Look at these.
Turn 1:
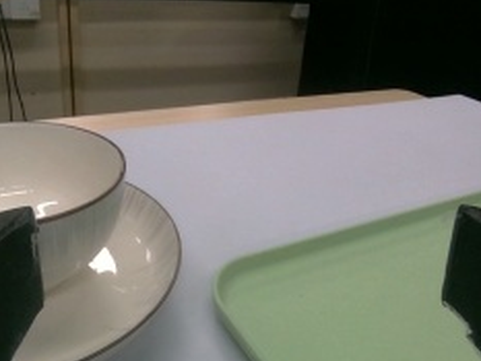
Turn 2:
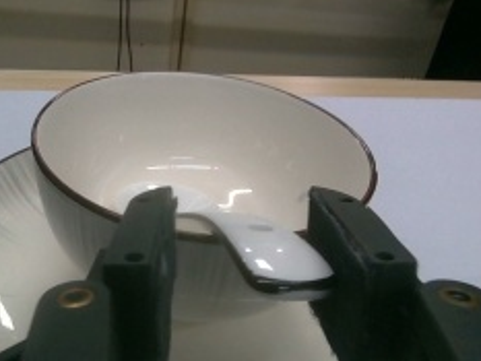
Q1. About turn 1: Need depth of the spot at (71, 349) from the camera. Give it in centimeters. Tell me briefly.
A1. About 19.5 cm from the camera.

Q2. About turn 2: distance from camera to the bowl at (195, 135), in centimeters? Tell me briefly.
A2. Close to 20.7 cm.

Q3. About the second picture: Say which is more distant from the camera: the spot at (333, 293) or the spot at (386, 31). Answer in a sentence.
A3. The spot at (386, 31) is further.

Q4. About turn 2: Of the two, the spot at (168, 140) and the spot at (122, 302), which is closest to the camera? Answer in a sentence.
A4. The spot at (122, 302) is in front.

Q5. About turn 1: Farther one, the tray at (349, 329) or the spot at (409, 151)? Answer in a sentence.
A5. The spot at (409, 151), it's more distant.

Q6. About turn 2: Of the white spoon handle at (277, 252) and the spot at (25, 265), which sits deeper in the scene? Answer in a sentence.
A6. The spot at (25, 265) lies farther out.

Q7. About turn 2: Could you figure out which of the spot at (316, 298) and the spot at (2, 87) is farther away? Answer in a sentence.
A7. The spot at (2, 87) is the farther one.

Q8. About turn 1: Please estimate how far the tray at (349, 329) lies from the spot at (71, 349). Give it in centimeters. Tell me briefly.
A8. 14.3 cm or so.

